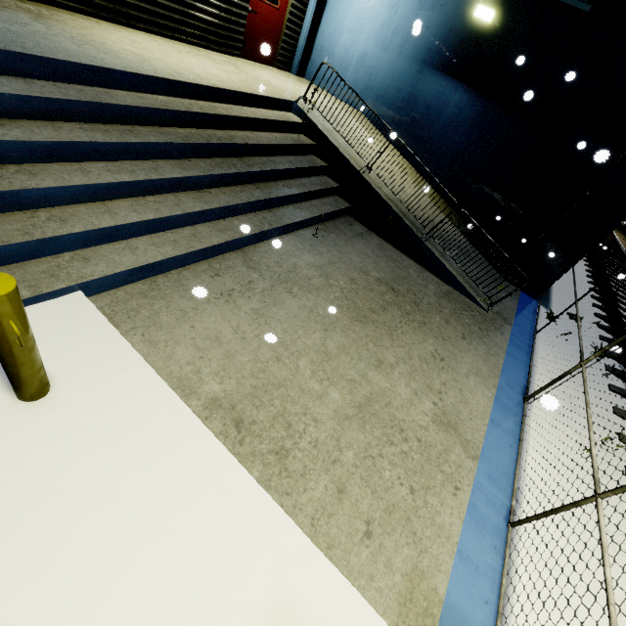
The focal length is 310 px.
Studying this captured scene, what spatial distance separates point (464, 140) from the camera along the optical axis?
8.73 meters

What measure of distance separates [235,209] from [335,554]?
15.6 feet

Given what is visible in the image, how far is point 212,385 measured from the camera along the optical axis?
10.7 ft

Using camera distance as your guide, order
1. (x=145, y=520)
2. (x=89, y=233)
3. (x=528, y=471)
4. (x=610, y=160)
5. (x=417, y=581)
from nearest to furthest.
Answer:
(x=145, y=520) < (x=417, y=581) < (x=89, y=233) < (x=528, y=471) < (x=610, y=160)

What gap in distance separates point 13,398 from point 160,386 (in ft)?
3.40

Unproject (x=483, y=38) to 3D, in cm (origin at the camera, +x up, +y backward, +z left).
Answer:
(677, -772, -421)

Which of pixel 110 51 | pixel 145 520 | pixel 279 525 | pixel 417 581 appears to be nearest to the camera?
pixel 145 520

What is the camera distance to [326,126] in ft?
25.0

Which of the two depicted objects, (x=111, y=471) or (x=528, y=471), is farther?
(x=528, y=471)

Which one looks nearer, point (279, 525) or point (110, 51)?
point (279, 525)

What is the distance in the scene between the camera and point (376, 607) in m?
2.47

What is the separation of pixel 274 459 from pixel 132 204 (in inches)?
143

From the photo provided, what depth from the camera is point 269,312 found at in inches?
171

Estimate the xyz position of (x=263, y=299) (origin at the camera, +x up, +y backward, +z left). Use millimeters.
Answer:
(189, -4469, 705)

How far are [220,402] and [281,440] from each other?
2.37ft

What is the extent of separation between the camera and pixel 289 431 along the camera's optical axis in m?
3.22

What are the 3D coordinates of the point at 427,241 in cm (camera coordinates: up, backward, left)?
(164, -714, -262)

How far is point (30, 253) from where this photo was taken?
3195 mm

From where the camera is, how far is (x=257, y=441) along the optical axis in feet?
9.96

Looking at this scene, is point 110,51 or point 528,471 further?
point 110,51

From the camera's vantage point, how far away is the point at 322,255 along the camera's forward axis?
5.91 meters

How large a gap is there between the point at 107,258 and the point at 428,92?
9.44 metres

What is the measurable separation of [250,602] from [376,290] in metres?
4.63
